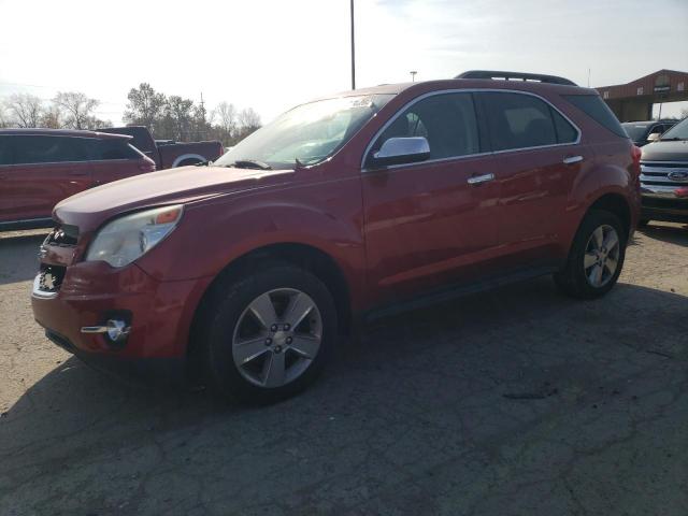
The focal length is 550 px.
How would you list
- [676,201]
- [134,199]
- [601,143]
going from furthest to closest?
[676,201] > [601,143] > [134,199]

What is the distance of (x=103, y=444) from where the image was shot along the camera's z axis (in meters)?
2.83

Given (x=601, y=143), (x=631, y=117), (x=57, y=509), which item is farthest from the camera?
(x=631, y=117)

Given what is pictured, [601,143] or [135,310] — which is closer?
[135,310]

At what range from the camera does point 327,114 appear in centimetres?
392

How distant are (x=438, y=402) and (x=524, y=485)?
2.66 ft

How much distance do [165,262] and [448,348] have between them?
7.01 feet

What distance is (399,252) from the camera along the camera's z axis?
11.7ft

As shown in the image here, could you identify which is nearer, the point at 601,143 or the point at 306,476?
the point at 306,476

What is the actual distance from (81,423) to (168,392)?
0.50m

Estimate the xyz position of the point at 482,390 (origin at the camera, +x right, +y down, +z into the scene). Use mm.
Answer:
(822, 790, 3297)

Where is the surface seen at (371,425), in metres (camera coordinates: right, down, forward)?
(0.15, 0.89, 2.94)

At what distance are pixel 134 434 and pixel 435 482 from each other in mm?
1578

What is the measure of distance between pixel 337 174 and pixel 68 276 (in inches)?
62.2

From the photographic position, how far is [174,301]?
9.06 feet

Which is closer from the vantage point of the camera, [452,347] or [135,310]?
[135,310]

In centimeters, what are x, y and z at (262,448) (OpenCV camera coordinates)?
(-40, 94, 274)

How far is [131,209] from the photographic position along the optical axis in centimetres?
288

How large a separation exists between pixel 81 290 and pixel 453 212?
2348 millimetres

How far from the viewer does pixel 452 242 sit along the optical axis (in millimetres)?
3826

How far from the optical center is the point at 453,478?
8.11 feet

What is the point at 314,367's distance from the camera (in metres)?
3.27

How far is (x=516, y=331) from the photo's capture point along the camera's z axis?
13.9ft
